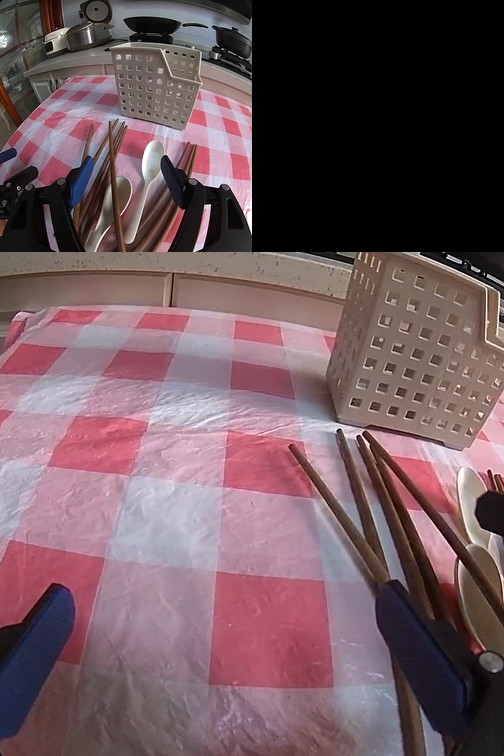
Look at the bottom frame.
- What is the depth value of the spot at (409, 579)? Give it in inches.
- 8 inches
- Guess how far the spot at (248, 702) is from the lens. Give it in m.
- 0.14 meters
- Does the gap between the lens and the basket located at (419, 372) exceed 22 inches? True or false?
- false
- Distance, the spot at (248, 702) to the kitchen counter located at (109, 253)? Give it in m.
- 0.46 meters
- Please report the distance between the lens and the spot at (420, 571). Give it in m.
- 0.20 meters
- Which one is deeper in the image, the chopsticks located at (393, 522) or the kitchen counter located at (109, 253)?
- the kitchen counter
